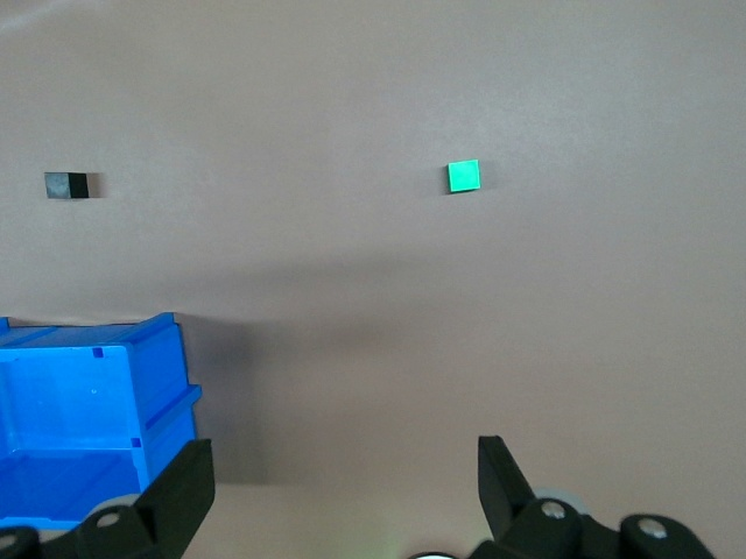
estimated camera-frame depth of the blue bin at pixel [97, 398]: 70 cm
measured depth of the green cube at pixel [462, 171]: 56 cm
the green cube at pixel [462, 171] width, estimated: 4 cm
